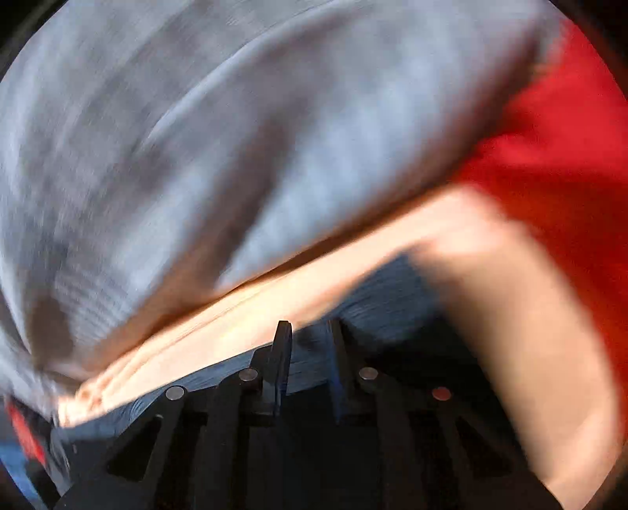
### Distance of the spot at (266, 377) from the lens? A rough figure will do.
Roughly 0.08 m

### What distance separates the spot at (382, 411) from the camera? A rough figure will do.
Roughly 0.06 m

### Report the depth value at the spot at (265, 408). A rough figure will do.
Roughly 0.07 m

